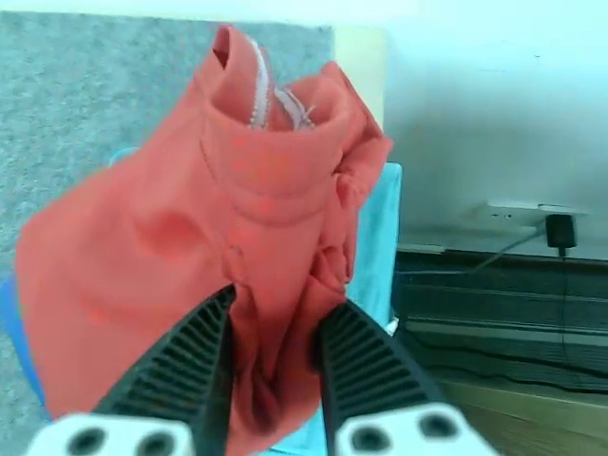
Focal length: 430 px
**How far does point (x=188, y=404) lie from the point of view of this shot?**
8.5 centimetres

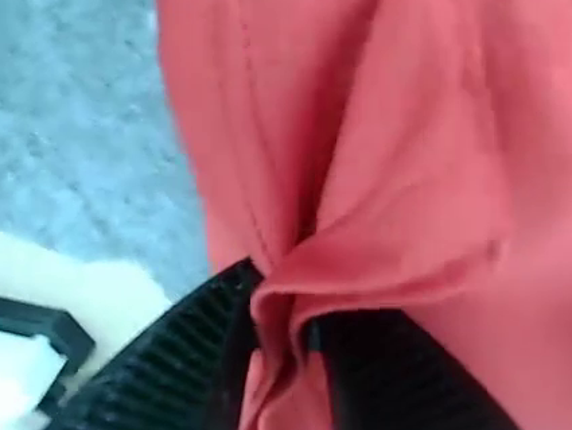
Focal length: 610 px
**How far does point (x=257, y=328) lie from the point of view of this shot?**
11.7 centimetres

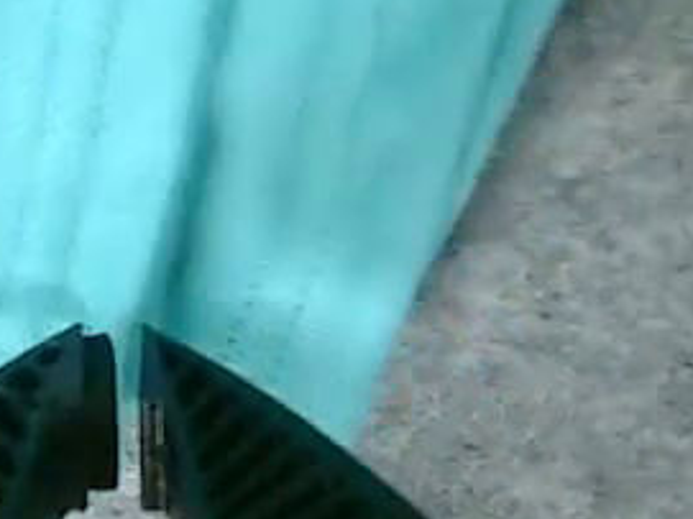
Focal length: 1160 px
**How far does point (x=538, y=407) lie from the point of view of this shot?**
19.1 centimetres

